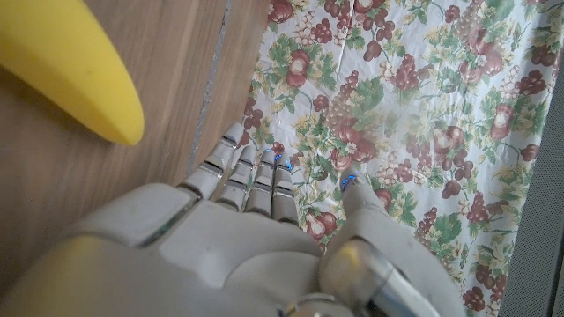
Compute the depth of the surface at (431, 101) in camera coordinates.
54.7cm
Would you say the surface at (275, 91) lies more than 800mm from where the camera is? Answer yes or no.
no
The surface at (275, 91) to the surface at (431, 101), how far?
43.2cm
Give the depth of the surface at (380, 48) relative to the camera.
53.8cm
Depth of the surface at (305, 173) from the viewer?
54.3cm
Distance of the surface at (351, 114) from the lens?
54.3cm
